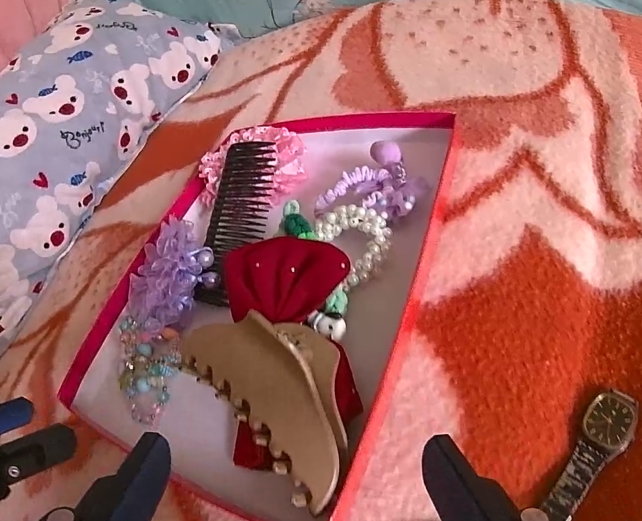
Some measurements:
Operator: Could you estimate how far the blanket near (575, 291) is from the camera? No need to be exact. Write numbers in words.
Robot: Twenty centimetres
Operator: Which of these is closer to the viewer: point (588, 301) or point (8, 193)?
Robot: Point (588, 301)
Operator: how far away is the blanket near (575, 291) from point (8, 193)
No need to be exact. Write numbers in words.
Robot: Fifty-two centimetres
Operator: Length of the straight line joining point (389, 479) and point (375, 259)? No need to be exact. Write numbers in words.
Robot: Twelve centimetres
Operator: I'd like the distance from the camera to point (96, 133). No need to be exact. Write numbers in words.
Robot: Forty-one centimetres
